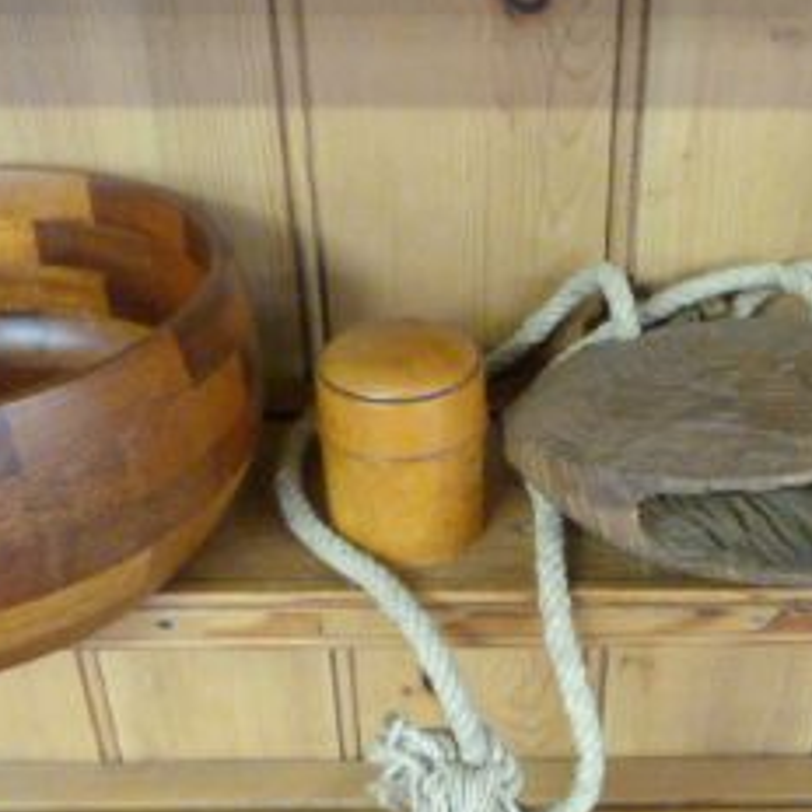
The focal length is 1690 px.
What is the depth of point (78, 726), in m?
0.964
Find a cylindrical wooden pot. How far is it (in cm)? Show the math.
Position in the image: (404, 439)
Endpoints: (393, 323), (418, 565)
Size in pixels = √((418 - 393)² + (565 - 323)²) = 243 px
Actual size ≈ 9.8 cm
Depth = focal length × actual size / size in pixels = 1690 × 9.8 / 243 = 68.2 cm
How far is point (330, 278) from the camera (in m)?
0.789
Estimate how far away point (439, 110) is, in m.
0.746
